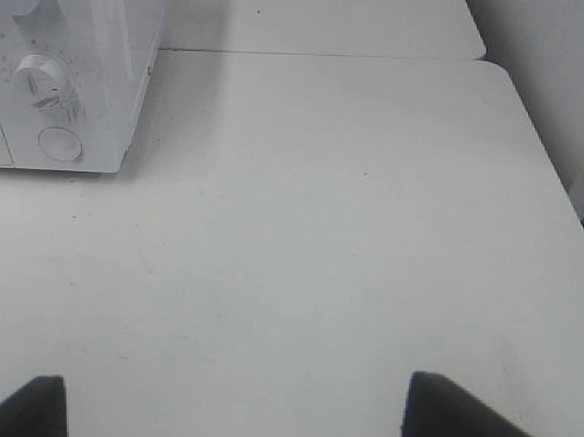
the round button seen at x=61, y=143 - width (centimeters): 4
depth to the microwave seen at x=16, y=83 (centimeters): 44
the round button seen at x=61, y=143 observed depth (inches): 20
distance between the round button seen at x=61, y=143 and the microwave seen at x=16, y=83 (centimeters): 7
